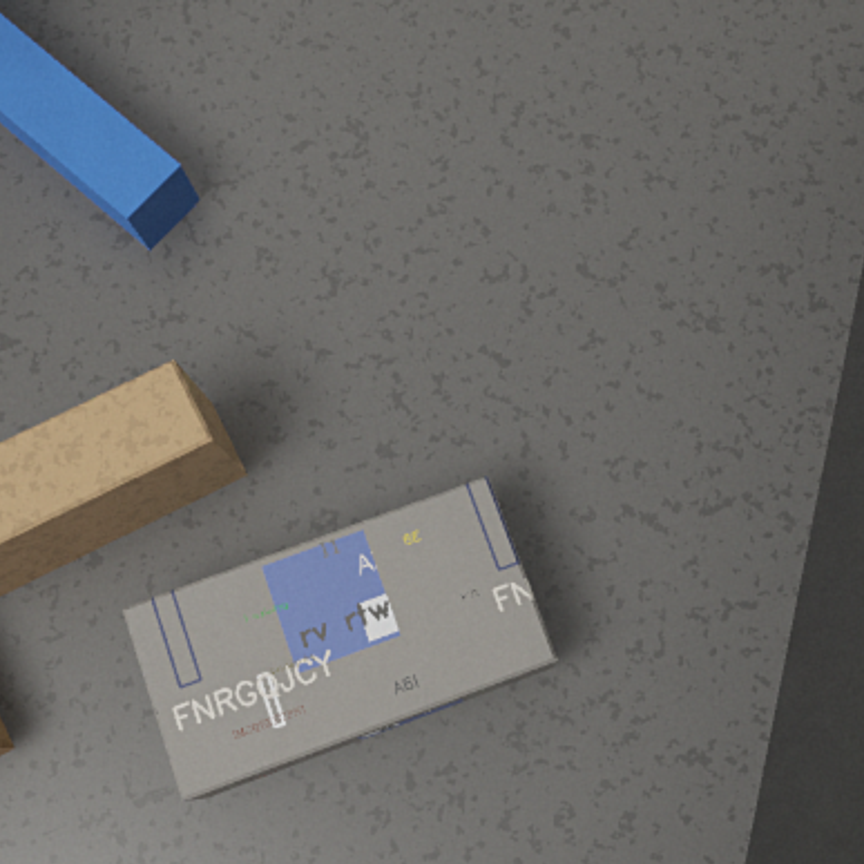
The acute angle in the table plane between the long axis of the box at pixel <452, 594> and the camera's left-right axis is 19°.
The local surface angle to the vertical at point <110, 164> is 90°.
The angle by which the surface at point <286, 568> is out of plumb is 90°.
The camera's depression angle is 74°.
